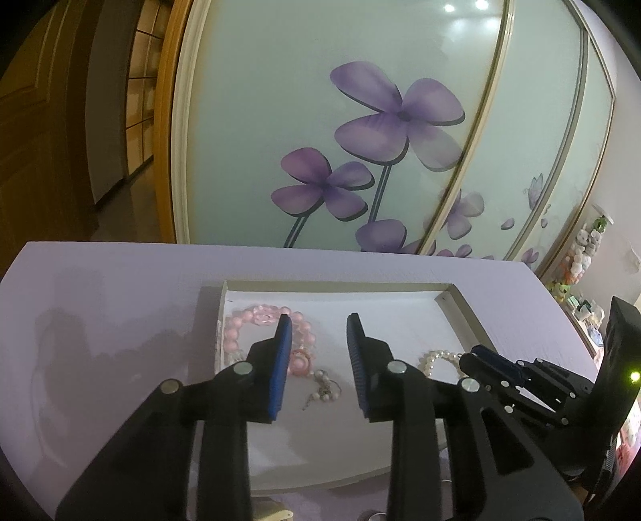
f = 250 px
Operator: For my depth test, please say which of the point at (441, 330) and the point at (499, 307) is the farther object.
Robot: I'd go with the point at (499, 307).
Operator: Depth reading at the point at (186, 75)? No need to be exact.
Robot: It's roughly 355 millimetres from the lens.
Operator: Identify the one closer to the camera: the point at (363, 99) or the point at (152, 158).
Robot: It's the point at (363, 99).
